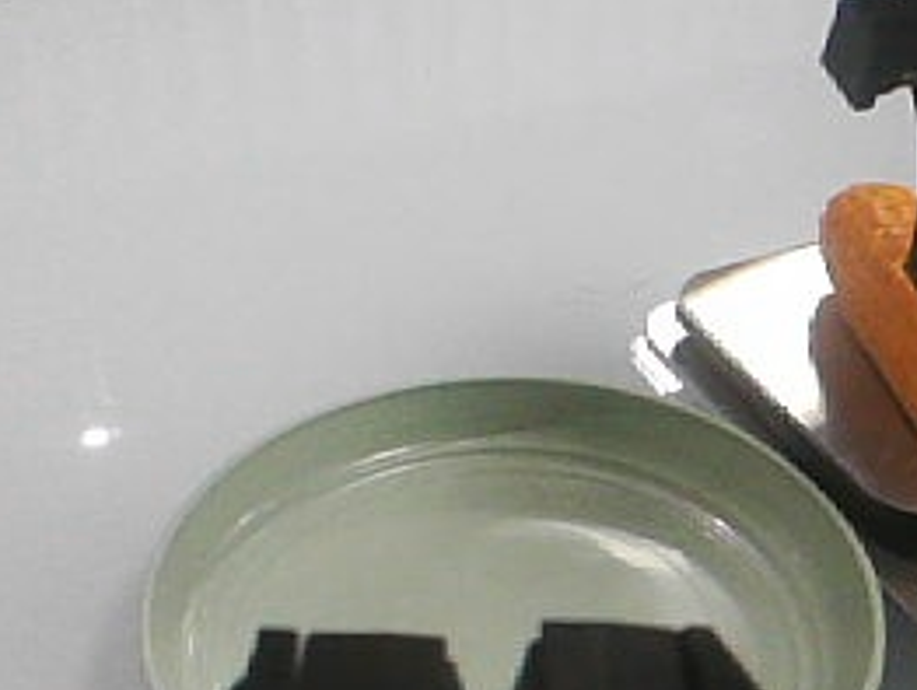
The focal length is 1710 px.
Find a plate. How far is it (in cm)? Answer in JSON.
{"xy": [481, 509], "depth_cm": 52.3}
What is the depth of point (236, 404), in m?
0.584
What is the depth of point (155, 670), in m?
0.440
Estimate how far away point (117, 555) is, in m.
0.521
